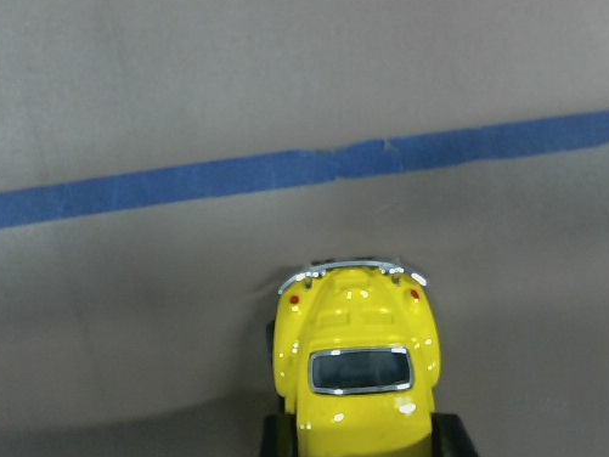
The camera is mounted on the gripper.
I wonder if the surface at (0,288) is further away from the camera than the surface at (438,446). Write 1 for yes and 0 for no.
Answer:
1
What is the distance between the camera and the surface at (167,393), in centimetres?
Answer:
About 17.4 cm
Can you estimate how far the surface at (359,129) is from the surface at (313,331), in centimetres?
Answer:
About 5.7 cm
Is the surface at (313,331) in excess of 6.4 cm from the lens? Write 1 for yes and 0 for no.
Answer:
1
